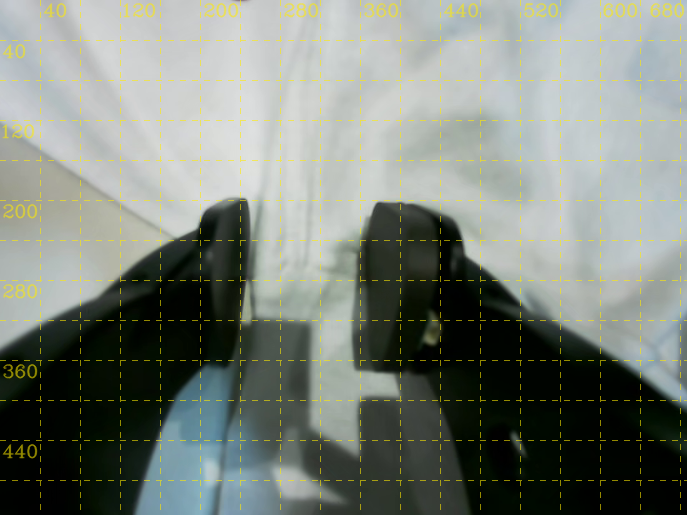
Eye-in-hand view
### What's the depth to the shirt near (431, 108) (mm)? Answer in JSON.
{"result_mm": 146}

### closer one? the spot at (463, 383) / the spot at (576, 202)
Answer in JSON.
{"result": "spot at (463, 383)"}

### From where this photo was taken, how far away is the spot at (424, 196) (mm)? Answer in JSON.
{"result_mm": 143}

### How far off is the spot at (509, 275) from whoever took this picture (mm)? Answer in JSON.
{"result_mm": 142}

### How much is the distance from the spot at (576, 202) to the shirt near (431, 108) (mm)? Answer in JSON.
{"result_mm": 64}

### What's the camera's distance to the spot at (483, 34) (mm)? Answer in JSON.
{"result_mm": 152}

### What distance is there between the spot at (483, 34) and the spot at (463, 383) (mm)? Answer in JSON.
{"result_mm": 133}

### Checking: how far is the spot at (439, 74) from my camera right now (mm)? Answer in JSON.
{"result_mm": 148}

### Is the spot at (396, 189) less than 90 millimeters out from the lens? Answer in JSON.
{"result": false}

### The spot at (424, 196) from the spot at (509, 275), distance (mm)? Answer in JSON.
{"result_mm": 41}

